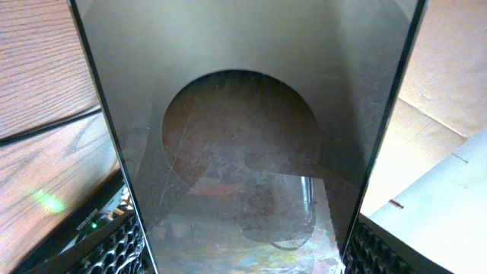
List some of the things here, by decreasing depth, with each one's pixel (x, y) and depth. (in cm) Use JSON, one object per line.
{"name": "brown cardboard sheet", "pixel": [414, 142], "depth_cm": 76.7}
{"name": "brown cardboard sheet", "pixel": [445, 79], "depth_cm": 65.8}
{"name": "black cable", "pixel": [31, 132], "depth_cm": 22.5}

